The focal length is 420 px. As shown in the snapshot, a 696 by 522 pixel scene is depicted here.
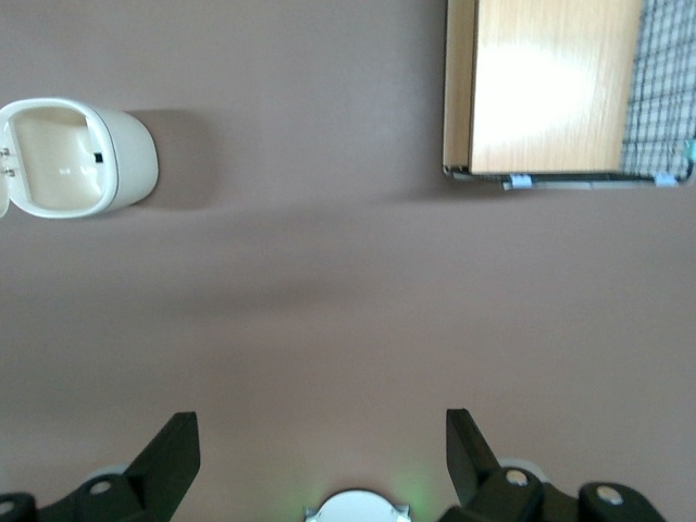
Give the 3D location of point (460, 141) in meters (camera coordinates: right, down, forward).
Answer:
(0.141, -0.157, 0.548)

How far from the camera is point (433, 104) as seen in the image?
567 mm

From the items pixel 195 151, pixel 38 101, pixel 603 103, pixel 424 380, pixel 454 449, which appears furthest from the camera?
pixel 424 380

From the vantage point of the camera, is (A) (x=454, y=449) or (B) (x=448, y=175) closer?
(A) (x=454, y=449)

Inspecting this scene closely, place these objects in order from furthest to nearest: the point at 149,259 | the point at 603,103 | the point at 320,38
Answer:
1. the point at 149,259
2. the point at 320,38
3. the point at 603,103

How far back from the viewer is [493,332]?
652mm

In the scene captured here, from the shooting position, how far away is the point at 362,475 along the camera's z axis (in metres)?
0.724

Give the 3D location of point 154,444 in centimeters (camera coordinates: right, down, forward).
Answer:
(-5.5, 5.1, 11.5)

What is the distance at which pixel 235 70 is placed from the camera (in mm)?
559

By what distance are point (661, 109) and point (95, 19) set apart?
659mm

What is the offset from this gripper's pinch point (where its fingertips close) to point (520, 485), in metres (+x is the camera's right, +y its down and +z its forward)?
(0.047, -0.004, -0.063)

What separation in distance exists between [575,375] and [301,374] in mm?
441

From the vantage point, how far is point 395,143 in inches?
22.86

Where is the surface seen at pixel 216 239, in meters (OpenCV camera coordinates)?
(-0.201, -0.032, 0.620)

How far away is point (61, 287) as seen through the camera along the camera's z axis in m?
0.643

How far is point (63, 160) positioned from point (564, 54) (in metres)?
0.581

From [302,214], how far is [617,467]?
0.682m

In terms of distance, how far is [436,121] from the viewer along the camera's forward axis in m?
0.572

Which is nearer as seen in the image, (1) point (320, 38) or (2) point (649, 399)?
(1) point (320, 38)

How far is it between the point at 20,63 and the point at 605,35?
70.5 centimetres

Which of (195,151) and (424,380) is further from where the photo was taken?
(424,380)

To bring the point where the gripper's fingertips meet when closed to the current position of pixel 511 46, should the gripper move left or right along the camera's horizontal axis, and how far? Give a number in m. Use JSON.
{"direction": "right", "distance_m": 0.157}

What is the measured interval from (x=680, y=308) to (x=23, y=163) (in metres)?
0.912

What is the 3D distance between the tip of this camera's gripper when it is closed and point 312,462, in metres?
0.639

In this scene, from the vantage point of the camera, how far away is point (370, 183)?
59.6 centimetres

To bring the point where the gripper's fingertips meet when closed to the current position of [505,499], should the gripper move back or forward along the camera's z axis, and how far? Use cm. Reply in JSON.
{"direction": "back", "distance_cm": 6.8}

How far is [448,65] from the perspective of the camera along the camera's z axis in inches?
21.22
